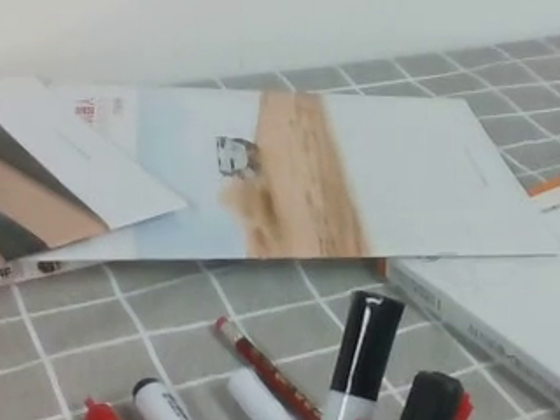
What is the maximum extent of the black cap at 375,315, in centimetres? around 3.1 cm
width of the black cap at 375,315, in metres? around 0.015 m
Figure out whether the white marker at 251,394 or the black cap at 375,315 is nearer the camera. the black cap
